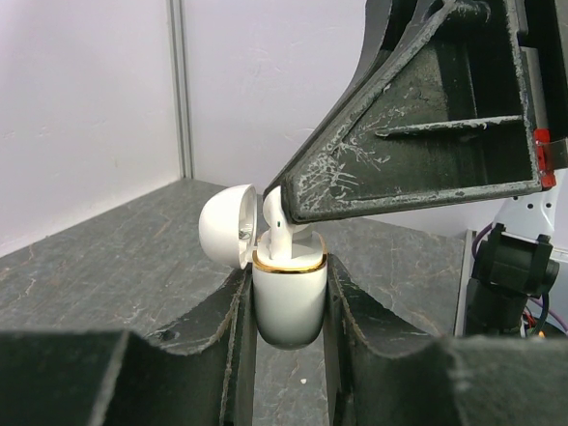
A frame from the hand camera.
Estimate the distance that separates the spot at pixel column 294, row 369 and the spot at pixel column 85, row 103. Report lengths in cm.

64.7 centimetres

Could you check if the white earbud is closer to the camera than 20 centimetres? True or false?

true

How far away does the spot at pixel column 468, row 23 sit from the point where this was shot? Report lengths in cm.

12.1 centimetres

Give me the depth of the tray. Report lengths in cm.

I can't see the tray here.

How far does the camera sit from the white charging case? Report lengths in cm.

10.4 centimetres

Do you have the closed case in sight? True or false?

false

